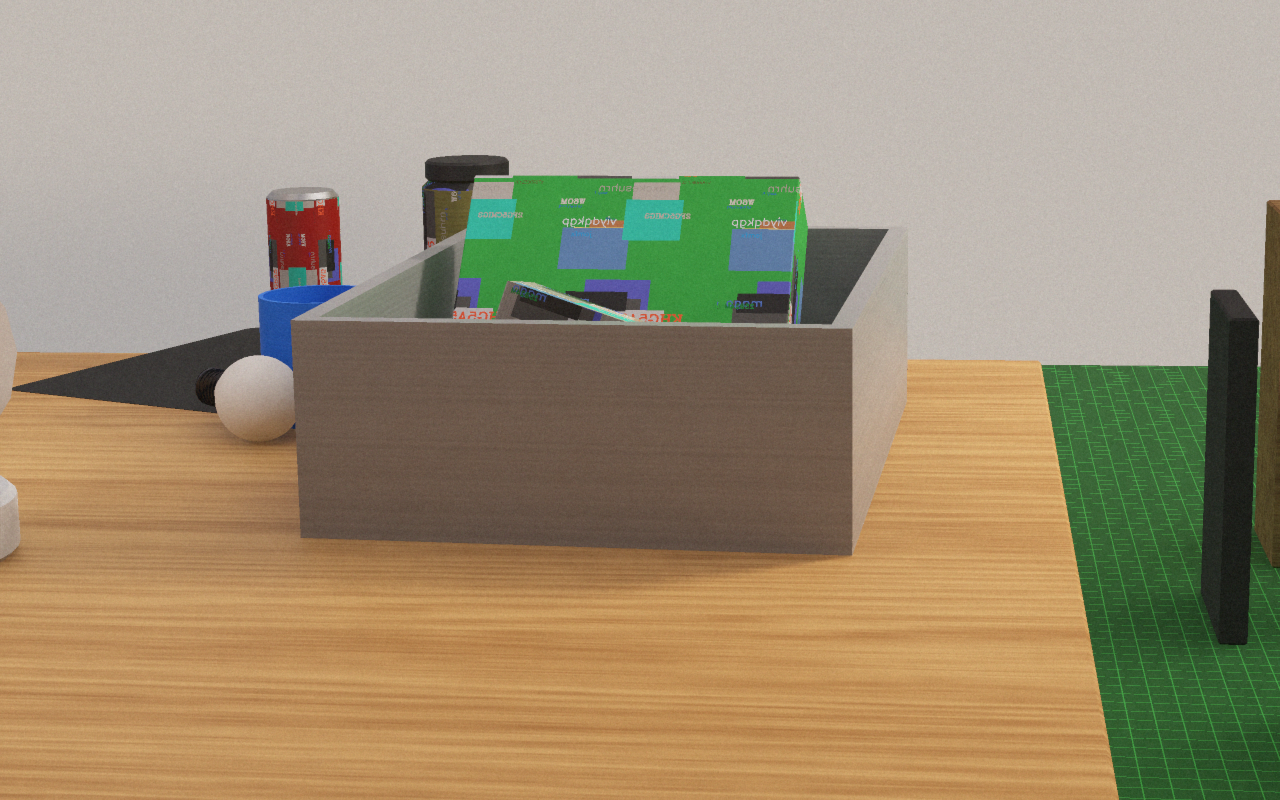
Is the distance from the camera to the spot at pixel (x=625, y=302) smaller than the distance from the camera to the spot at pixel (x=849, y=713)?
no
which of the bulb at pixel (x=251, y=397) and the spot at pixel (x=777, y=543) does the camera see from farther away
bulb at pixel (x=251, y=397)
Now determine: the spot at pixel (x=476, y=602) or the spot at pixel (x=895, y=238), which is farther from the camera?
spot at pixel (x=895, y=238)
How far away from the viewer does the spot at pixel (x=658, y=509) sit in cm? A rough figure will do.
125
Give me the range from the camera to the spot at pixel (x=878, y=384). (in cm) A rough figure will do.
138
Give me the direct distance from the spot at pixel (x=895, y=238) to the spot at pixel (x=625, y=302). (in cm) A rough figure will do.
21
